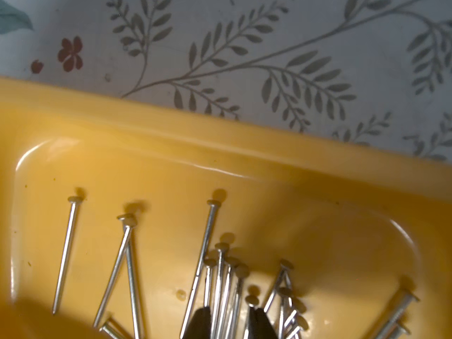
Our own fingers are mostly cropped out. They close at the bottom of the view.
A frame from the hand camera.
Where does the smooth mustard-yellow plastic tub located at 377,222 sit relative to the end effector, in its frame, along all three axes (inches)? Number only. Positive means left and up and forward.

(-2.4, +1.2, +0.8)

How much should the end effector move right or left, up or down, and forward or back to get to the nail located at 215,204 (inches)? Number only. Positive means left and up and forward.

(+0.4, +1.2, +1.3)

